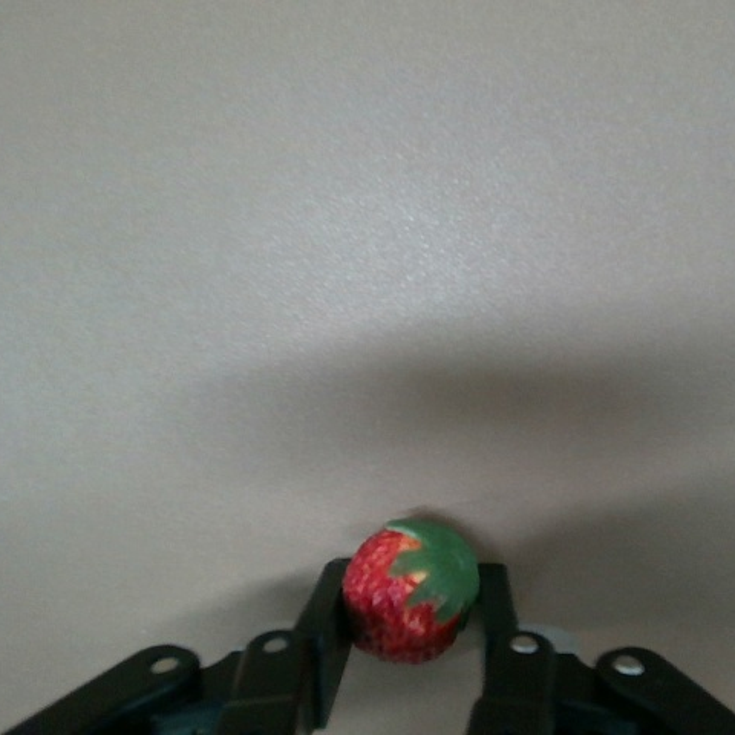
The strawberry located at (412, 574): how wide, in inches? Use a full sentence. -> The width across the strawberry located at (412, 574) works out to 1.2in.
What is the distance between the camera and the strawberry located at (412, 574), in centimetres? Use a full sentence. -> Seen from the camera, the strawberry located at (412, 574) lies at a depth of 13.4cm.
